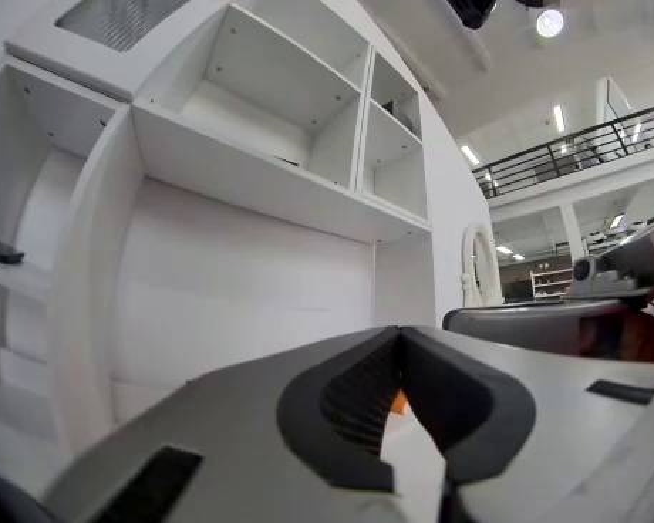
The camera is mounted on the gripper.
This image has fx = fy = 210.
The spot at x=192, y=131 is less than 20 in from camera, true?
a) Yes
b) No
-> a) Yes
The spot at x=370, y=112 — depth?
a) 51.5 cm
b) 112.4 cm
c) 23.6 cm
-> a) 51.5 cm
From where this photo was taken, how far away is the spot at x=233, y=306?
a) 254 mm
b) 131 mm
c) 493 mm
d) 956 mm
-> c) 493 mm
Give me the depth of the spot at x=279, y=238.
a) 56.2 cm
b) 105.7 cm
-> a) 56.2 cm
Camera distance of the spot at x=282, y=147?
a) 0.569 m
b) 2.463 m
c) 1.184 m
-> a) 0.569 m
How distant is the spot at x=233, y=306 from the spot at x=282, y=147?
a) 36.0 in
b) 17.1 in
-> b) 17.1 in
